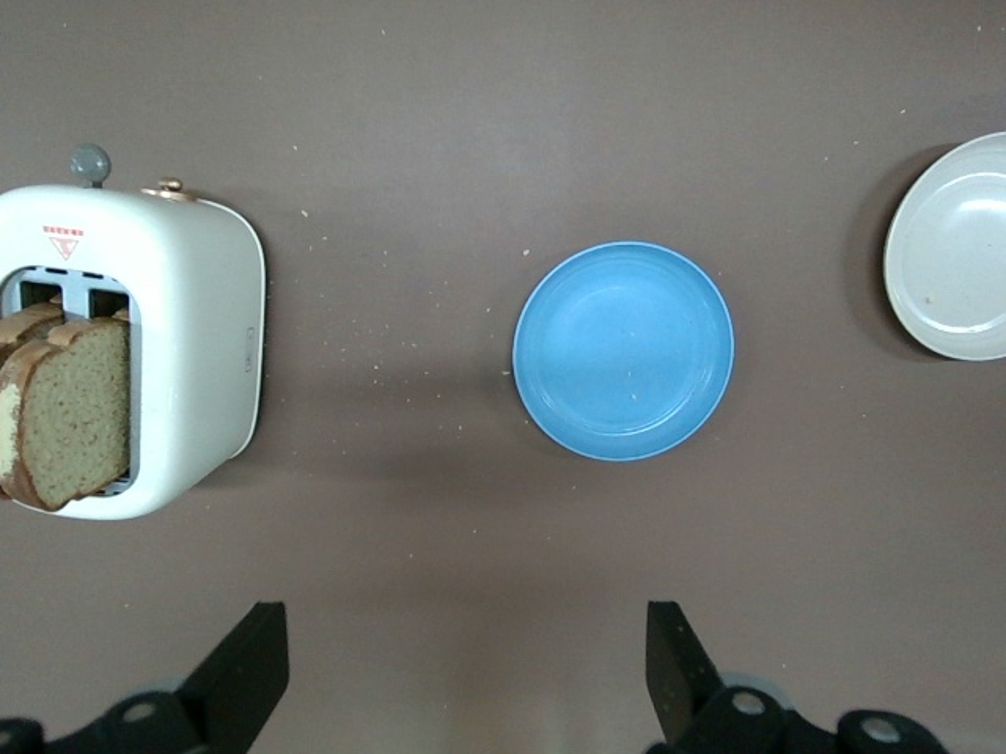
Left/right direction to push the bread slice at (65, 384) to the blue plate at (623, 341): right.
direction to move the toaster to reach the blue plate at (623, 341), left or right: right
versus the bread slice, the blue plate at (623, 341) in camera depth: farther
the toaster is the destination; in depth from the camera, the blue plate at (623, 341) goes closer
